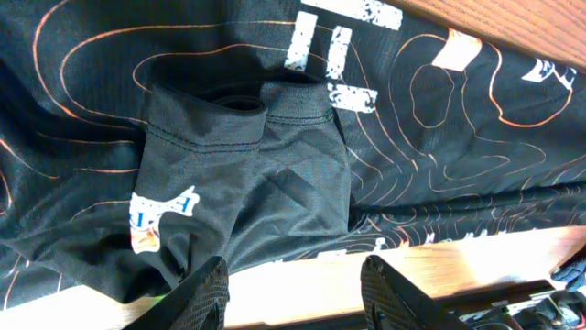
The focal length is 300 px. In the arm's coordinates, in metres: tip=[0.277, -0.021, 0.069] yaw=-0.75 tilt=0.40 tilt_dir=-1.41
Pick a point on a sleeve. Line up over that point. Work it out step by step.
Sleeve: pixel (247, 173)
Going straight down, the gripper lands at: (254, 162)
Gap right in the image ~ -0.002 m
Gap up in the image ~ -0.011 m
Image right, in the arm's axes = (cos(yaw), sin(yaw)) = (cos(-0.75), sin(-0.75)) = (0.732, -0.682)
Image up, in the arm's axes = (-sin(yaw), cos(yaw)) = (0.682, 0.732)
Move = gap right * image right + gap up * image up = -0.002 * (0.732, -0.682) + (-0.011) * (0.682, 0.732) = (-0.009, -0.007) m
New position = tip + move = (0.277, -0.021) + (-0.009, -0.007) = (0.268, -0.028) m
Distance to move = sqrt((-0.009)**2 + (-0.007)**2) = 0.011 m
Lined up already (within 0.02 m)? 0.011 < 0.02, so yes
